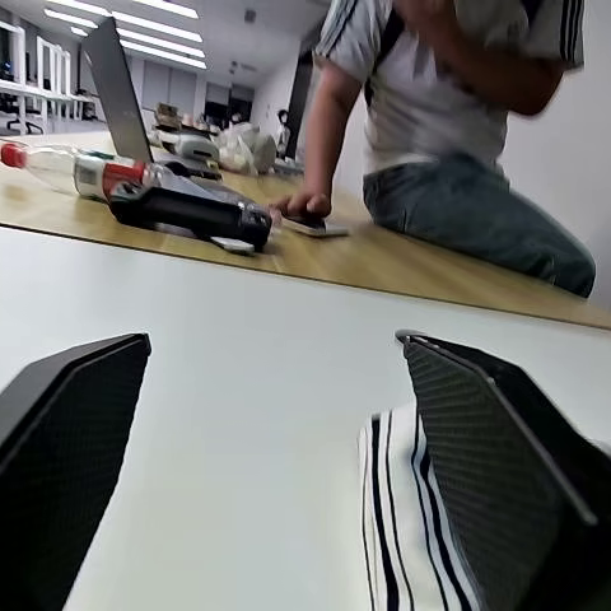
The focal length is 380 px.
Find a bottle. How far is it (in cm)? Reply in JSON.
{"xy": [69, 168], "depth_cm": 51.2}
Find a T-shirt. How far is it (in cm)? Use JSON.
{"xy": [425, 117], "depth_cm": 84.5}
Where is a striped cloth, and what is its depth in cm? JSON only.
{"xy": [416, 569], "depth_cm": 13.9}
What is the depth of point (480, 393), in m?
0.07
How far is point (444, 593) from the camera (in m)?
0.13
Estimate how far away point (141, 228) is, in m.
0.46
